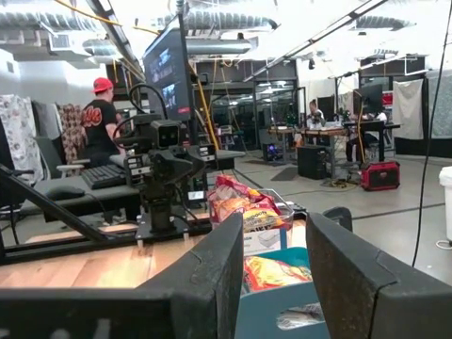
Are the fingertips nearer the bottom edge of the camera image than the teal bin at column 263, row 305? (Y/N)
N
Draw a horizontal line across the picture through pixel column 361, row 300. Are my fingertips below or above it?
Above
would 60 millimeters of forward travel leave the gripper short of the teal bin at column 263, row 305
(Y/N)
Y
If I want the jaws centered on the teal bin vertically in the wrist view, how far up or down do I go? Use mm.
Down: 152 millimeters
